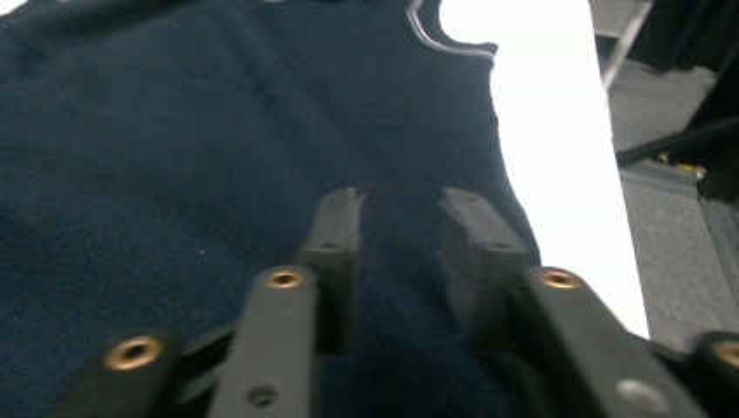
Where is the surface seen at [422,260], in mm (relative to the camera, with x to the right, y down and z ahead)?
(24, 22, 168)

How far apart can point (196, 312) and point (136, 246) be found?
0.048 m

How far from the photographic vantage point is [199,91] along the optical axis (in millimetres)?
249

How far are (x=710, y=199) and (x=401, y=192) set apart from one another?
1434mm

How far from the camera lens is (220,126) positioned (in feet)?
0.745

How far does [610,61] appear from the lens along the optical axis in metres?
1.496

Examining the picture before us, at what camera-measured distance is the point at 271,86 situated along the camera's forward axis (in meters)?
0.251

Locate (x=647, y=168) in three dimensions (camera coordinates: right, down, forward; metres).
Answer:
(0.943, -0.142, 1.266)

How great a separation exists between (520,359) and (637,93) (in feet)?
6.567

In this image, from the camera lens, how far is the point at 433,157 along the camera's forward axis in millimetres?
216

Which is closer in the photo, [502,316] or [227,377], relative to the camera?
[227,377]

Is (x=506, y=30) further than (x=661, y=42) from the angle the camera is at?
No

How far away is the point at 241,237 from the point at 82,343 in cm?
7.0

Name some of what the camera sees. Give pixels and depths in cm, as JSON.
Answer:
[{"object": "fabric", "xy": [216, 157], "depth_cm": 20.9}]

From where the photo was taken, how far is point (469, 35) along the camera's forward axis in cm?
33.4

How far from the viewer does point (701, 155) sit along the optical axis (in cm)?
117.4

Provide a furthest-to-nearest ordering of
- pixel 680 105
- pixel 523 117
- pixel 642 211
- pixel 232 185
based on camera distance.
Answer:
pixel 680 105 > pixel 642 211 > pixel 523 117 > pixel 232 185

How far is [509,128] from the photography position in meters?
0.241
